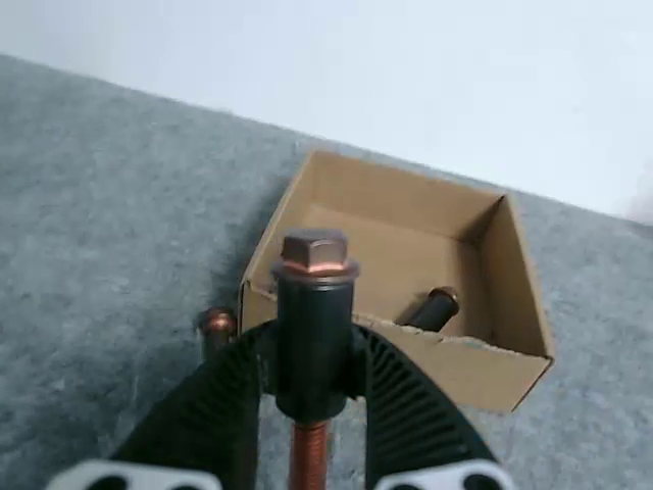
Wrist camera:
What's the distance to the assembled bolt-and-sleeve @ (313, 300) from the camera position, in mm? No need to be exact. Don't use digits.
One hundred eight millimetres.
camera to pixel (353, 100) distance pls
Use mm. No need to be exact. Don't use digits.
Four hundred forty-five millimetres.
Need the farther of pixel (103, 223) and pixel (122, 348) from the camera.
Pixel (103, 223).
Distance from camera: which is greater, pixel (147, 430) or pixel (44, 59)?
Pixel (44, 59).
Range to pixel (367, 346), in mm? No need to be exact. Don't use digits.
One hundred fifteen millimetres.
